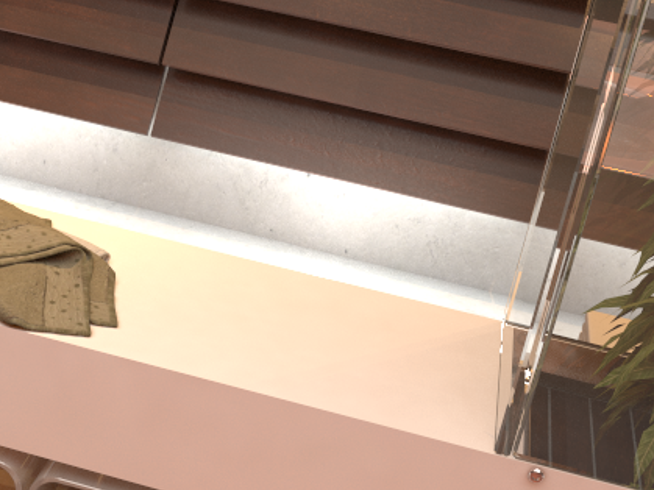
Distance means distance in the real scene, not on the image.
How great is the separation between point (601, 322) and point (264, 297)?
463 millimetres

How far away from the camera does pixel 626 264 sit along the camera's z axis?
4.49ft

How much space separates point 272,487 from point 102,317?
269 mm

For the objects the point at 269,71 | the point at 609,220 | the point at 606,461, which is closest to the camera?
the point at 609,220

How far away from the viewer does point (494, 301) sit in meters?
3.63

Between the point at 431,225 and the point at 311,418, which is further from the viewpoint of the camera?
the point at 431,225

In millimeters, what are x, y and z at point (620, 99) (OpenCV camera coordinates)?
(267, -134, 1317)

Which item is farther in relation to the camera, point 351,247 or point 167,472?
point 351,247

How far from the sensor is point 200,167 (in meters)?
3.68

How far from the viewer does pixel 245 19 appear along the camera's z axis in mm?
3414

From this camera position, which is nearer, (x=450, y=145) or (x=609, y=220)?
(x=609, y=220)

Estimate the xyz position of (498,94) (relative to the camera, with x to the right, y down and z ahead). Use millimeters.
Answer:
(404, -358, 3371)

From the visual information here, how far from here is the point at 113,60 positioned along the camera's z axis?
3.50m

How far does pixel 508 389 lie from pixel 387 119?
6.71 ft

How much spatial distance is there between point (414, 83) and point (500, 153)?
28cm

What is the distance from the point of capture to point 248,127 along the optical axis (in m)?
3.47

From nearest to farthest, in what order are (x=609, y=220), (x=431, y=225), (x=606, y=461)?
(x=609, y=220), (x=606, y=461), (x=431, y=225)

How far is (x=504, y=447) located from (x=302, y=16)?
6.67 ft

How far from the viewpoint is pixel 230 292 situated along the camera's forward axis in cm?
170

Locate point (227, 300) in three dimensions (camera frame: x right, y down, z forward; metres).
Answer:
(-0.12, 0.07, 1.68)

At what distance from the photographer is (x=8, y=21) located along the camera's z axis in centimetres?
343

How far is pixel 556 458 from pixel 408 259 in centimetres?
224

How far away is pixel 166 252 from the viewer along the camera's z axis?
5.82ft
